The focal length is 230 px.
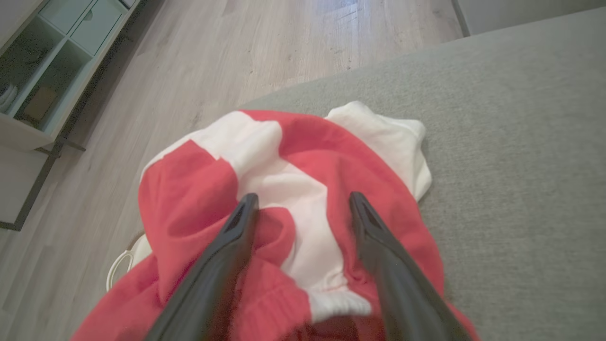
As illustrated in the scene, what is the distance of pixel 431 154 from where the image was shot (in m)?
0.14

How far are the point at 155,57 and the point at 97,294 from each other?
4.299ft

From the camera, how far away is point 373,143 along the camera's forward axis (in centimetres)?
14.0

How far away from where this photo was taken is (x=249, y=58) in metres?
0.97

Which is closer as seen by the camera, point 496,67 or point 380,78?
point 496,67

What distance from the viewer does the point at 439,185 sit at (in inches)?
5.28

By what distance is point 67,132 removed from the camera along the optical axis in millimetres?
1447

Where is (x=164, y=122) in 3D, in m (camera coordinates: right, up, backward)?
(-0.635, 0.267, -1.041)

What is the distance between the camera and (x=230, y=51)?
1052 millimetres

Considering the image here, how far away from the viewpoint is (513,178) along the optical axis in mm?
122

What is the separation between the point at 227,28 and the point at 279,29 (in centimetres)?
36.2

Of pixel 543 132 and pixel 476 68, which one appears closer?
pixel 543 132

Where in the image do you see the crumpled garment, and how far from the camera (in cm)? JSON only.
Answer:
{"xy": [294, 142], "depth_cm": 12.3}

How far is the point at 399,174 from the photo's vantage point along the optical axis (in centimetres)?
13.0

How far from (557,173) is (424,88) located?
3.74 inches

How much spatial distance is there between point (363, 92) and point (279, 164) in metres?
0.12

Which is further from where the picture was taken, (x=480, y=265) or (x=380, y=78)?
(x=380, y=78)

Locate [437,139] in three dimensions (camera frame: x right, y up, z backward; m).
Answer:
(0.085, 0.026, -0.145)
